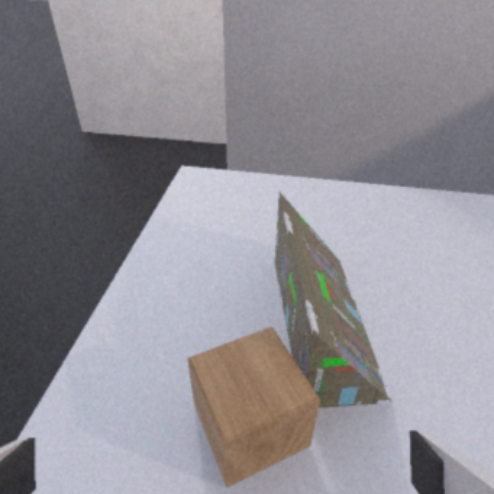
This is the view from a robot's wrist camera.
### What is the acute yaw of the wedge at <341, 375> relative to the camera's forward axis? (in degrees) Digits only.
5

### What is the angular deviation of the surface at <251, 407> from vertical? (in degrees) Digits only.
90

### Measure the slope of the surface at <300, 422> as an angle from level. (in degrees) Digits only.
90

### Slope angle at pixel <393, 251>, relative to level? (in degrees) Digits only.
0

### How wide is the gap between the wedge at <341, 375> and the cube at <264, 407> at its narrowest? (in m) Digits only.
0.008

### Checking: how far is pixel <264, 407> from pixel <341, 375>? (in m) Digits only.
0.058

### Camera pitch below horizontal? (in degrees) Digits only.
40

